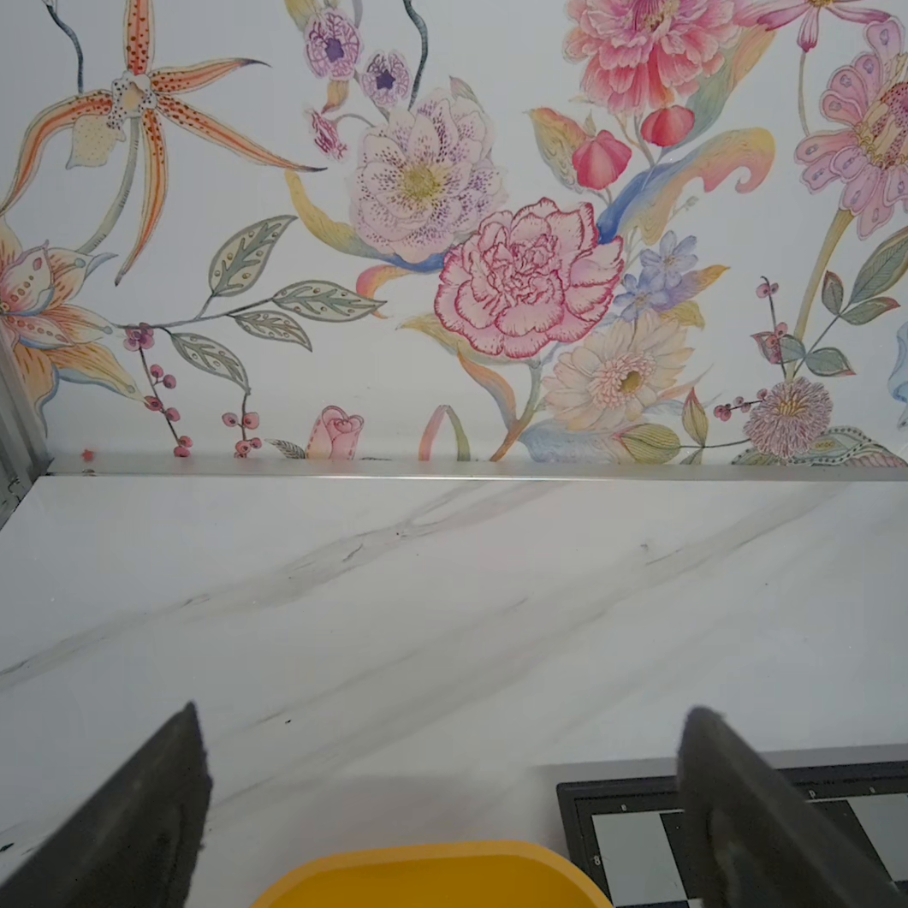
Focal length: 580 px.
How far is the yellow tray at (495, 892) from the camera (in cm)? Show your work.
Physical span: about 13.3 cm
Opposite edges: (265, 893), (601, 893)
Apparent span = 601 - 265 = 336 px
Depth = focal length * physical span / apparent span = 580 * 13.3 / 336 = 23.0 cm
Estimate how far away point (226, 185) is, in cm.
42.7
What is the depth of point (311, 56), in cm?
38.8
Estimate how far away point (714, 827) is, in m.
0.084
